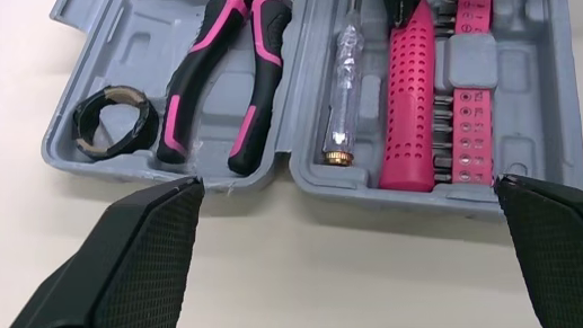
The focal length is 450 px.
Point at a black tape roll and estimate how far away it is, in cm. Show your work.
Position in the image: (141, 136)
Edge pixels: (74, 131), (155, 110)
Size in pixels = √((155 - 74)² + (131 - 110)²) = 84 px
Actual size ≈ 4.1 cm
Depth = focal length × actual size / size in pixels = 450 × 4.1 / 84 = 22.0 cm
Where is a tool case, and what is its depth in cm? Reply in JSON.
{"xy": [141, 26], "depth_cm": 25.7}
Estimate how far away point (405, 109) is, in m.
0.188
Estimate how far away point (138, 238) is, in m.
0.067
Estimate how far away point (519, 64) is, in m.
0.204
